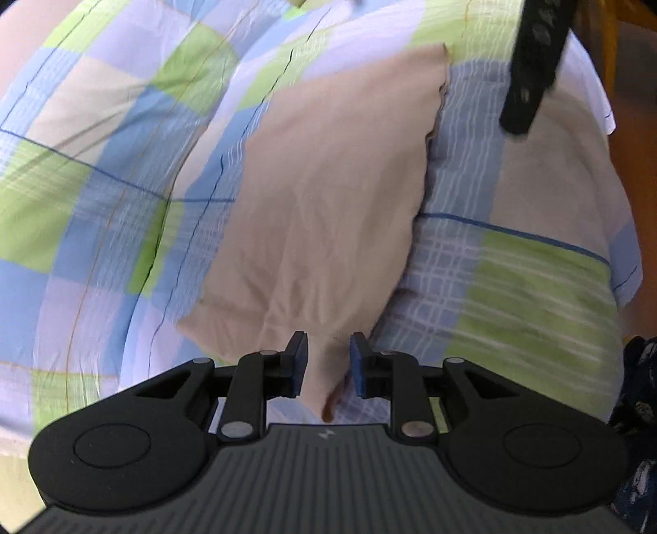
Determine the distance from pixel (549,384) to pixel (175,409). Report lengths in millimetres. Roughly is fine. approx. 134 mm
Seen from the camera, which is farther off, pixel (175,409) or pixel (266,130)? pixel (266,130)
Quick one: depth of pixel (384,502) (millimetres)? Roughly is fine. approx. 40 mm
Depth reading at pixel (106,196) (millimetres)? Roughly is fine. approx. 358 mm
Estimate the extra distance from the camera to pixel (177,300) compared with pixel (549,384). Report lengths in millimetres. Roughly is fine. approx. 180 mm
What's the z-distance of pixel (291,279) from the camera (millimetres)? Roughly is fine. approx. 195 mm
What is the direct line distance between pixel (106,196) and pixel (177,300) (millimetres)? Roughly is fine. approx. 241 mm
